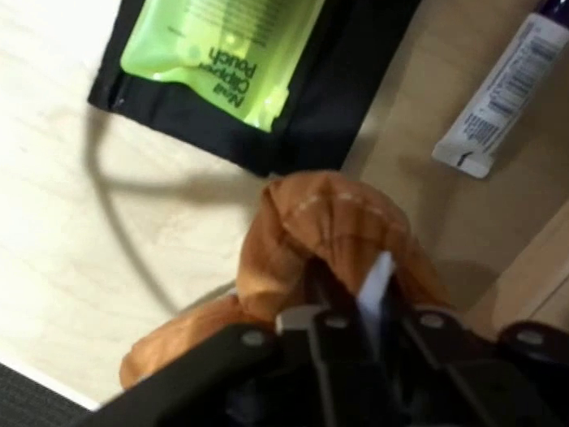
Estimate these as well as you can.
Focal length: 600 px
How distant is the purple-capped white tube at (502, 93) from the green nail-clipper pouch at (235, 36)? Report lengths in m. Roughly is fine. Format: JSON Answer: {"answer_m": 0.10}
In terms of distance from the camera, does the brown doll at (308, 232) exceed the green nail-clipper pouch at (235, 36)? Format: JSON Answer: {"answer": false}
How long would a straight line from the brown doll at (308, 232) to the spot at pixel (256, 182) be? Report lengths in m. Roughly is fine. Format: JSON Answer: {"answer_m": 0.10}
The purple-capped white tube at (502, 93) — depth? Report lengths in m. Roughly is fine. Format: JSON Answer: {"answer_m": 0.23}
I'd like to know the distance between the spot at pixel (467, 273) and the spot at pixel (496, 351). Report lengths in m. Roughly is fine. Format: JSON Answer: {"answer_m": 0.15}
